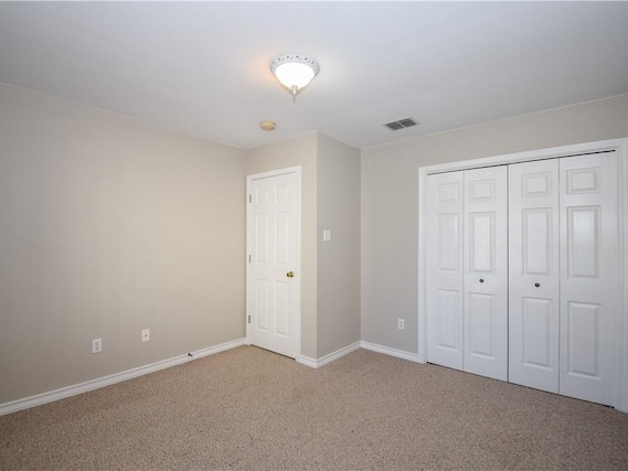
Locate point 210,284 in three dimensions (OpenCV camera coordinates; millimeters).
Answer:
(-1177, 549, 3774)

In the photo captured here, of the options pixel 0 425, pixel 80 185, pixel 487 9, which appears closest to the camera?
pixel 487 9

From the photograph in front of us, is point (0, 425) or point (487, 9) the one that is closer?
point (487, 9)

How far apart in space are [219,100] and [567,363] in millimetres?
3626

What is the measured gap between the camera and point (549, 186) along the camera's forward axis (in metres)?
2.95

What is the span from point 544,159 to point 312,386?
286 centimetres

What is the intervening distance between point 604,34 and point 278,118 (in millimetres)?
2291

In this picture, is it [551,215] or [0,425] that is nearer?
[0,425]

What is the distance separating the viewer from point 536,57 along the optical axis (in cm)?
212

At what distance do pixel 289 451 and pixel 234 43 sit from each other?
249cm

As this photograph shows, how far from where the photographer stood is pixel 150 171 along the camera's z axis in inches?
128

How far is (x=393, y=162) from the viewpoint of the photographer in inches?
152

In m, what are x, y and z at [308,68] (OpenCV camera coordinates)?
(-0.04, -1.06, 2.12)

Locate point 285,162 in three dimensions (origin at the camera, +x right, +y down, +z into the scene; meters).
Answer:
(-0.32, -0.81, 3.74)

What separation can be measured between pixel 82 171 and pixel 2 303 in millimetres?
1156

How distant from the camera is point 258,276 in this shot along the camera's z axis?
13.2 feet

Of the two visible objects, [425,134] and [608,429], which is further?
[425,134]

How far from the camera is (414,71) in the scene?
2272mm

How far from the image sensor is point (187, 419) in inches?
95.0

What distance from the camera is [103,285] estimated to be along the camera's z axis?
9.60 ft

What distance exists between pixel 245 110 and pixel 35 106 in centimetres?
160

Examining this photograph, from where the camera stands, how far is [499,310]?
10.5 ft

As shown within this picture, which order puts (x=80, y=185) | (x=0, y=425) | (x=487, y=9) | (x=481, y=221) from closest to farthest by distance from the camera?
(x=487, y=9) → (x=0, y=425) → (x=80, y=185) → (x=481, y=221)
